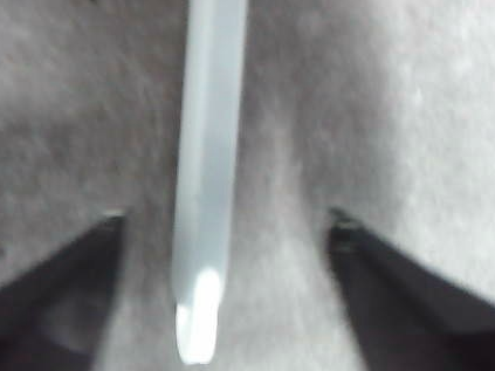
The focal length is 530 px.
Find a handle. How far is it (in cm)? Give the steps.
Location: (213, 96)
Edge pixels: (183, 99), (239, 102)
Apparent size = √((239 − 183)² + (102 − 99)²) = 56 px
Real size ≈ 1.6 cm
Depth = focal length × real size / apparent size = 530 × 1.6 / 56 = 15.1 cm
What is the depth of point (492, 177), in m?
0.17
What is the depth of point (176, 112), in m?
0.15
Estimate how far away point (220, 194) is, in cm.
14.9
